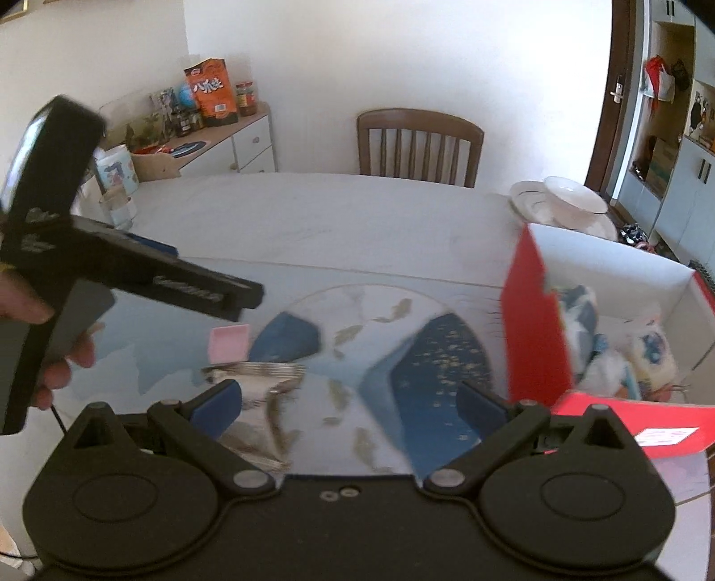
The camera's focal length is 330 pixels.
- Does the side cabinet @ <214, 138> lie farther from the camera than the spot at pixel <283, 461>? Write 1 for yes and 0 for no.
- 1
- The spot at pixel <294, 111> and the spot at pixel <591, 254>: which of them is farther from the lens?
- The spot at pixel <294, 111>
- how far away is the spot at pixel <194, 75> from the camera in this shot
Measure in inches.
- Around 31.0 inches
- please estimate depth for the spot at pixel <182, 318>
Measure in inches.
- Around 12.3 inches
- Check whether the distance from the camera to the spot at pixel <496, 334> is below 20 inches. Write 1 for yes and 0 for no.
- 1
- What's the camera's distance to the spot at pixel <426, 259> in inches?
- Around 15.8 inches
